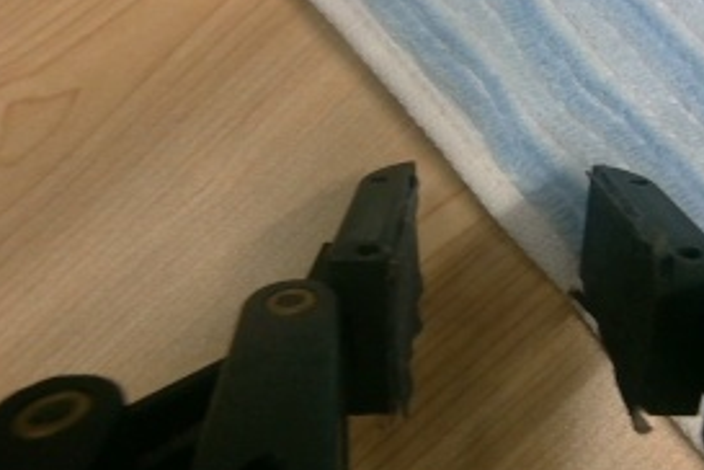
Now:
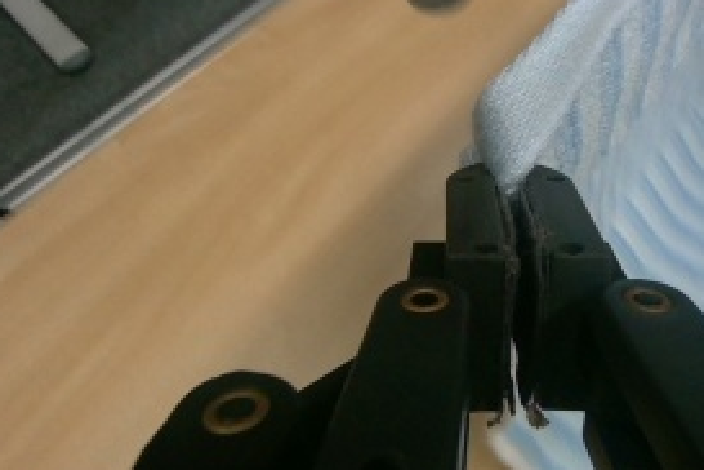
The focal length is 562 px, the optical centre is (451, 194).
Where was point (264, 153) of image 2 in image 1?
out of view
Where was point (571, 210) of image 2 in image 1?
on the gripper
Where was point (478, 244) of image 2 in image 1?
on the gripper
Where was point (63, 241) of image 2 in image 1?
out of view
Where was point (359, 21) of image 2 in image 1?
out of view
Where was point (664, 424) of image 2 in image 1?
on the gripper
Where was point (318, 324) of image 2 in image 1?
[79, 142]
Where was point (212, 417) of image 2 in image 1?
on the gripper
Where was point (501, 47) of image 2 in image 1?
out of view
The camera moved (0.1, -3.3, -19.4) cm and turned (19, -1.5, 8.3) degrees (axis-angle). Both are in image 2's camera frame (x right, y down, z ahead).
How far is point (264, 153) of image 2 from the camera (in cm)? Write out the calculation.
Match in image 1: out of view, so can't triangulate
Depth by eye ~ 35.7 cm
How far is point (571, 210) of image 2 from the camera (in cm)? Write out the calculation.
Match in image 1: it moves with the camera, so can't triangulate
Depth by eye ~ 9.6 cm
